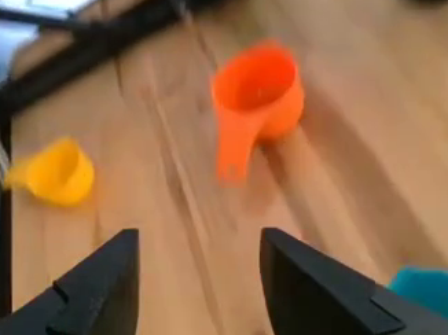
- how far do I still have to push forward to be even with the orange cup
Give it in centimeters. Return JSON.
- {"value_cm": 35.8}
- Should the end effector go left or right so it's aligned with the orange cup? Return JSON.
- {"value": "right"}
